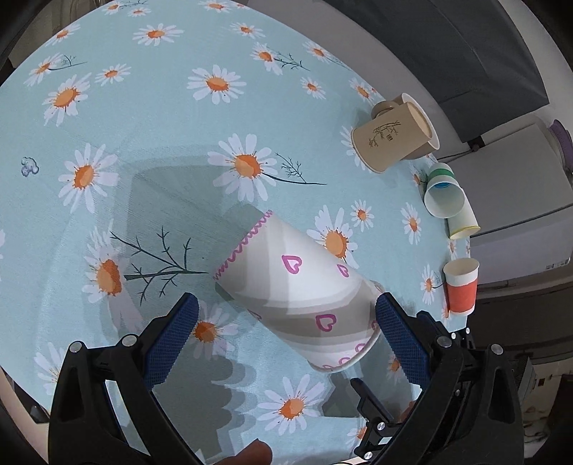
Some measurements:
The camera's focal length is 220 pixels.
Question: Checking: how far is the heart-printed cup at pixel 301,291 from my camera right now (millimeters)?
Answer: Approx. 103 mm.

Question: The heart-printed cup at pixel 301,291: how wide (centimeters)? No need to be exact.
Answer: Approx. 6 cm.

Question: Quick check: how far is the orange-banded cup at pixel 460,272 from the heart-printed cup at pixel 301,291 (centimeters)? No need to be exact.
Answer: Approx. 33 cm.

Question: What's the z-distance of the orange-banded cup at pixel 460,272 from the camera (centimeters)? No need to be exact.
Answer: Approx. 27 cm.

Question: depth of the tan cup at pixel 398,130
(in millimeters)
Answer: Approx. 198 mm.

